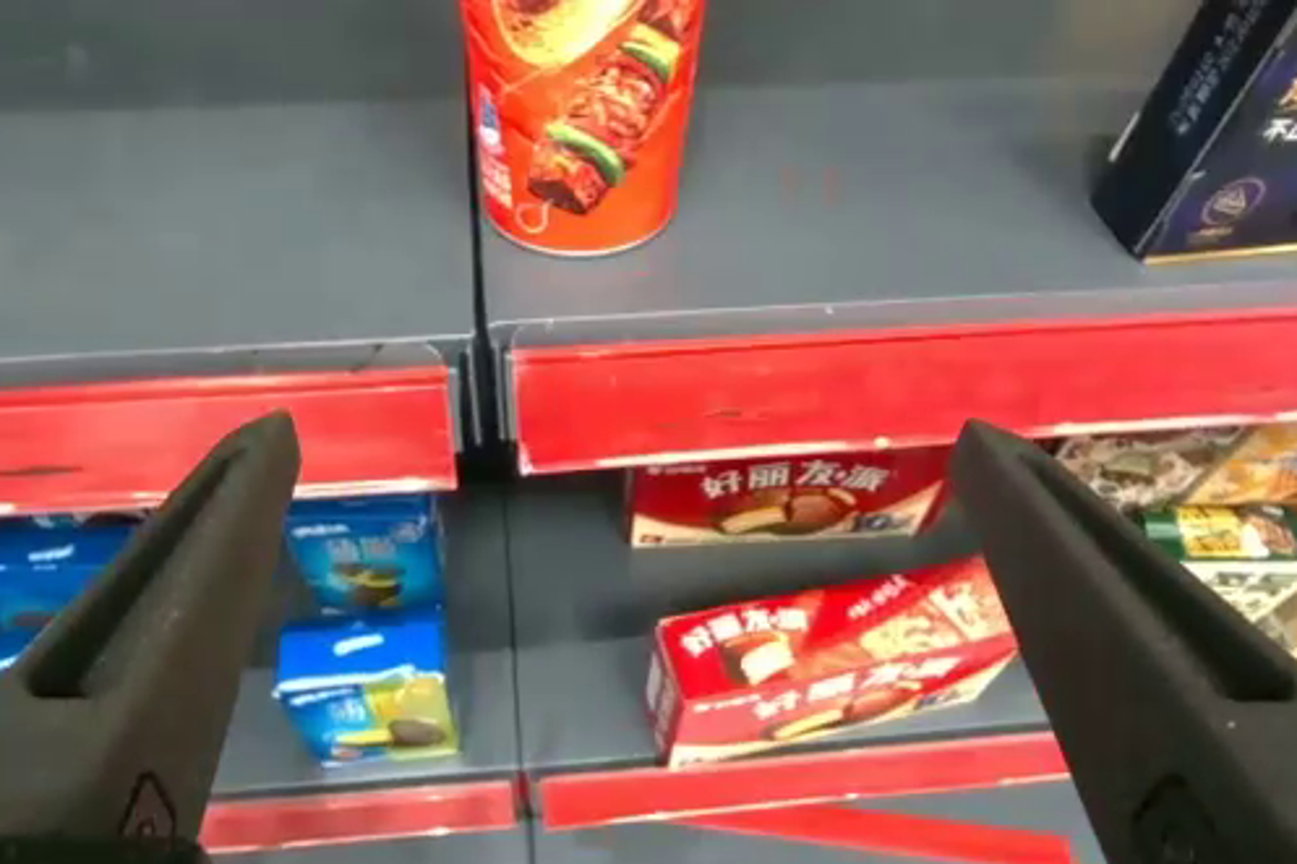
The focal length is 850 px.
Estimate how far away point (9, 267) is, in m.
0.283
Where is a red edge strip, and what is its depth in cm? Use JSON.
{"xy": [465, 807], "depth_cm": 61.9}
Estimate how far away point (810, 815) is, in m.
0.970
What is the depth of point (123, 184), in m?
0.314
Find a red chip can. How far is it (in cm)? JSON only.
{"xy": [583, 63], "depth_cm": 24.5}
